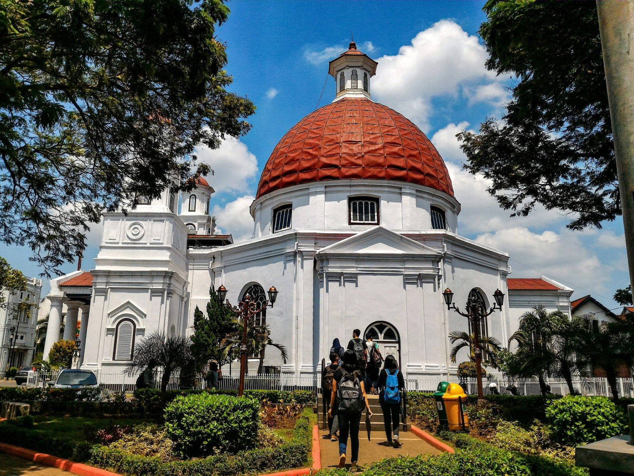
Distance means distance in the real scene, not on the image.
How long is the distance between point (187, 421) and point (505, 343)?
2135cm

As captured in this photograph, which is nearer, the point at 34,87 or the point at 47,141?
the point at 34,87

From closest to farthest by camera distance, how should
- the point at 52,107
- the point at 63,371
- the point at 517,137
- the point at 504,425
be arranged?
1. the point at 52,107
2. the point at 504,425
3. the point at 517,137
4. the point at 63,371

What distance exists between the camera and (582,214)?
15.6m

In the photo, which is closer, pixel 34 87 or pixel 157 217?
pixel 34 87

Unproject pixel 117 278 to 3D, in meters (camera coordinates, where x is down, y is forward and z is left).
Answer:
(2.18, 26.44, 10.85)

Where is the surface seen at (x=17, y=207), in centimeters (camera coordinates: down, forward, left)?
(-85, 1356, 833)

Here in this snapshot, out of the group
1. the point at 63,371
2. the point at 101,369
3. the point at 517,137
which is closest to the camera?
the point at 517,137

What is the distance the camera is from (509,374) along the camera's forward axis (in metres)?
16.7

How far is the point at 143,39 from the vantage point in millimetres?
9547

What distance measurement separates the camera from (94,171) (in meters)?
13.7

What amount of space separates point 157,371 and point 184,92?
1150 centimetres

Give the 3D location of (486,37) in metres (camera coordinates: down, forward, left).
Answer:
(-4.63, 11.23, -3.91)

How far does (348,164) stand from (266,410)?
49.6 ft

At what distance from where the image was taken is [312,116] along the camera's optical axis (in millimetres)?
30562

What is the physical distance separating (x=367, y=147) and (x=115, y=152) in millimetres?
15742

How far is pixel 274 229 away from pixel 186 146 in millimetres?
14275

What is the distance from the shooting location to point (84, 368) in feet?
81.7

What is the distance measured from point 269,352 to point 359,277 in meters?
6.01

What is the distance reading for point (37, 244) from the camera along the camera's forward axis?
45.4 ft

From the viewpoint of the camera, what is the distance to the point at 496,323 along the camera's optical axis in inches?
1019

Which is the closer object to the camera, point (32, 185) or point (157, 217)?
point (32, 185)

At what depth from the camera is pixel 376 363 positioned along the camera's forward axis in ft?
49.2
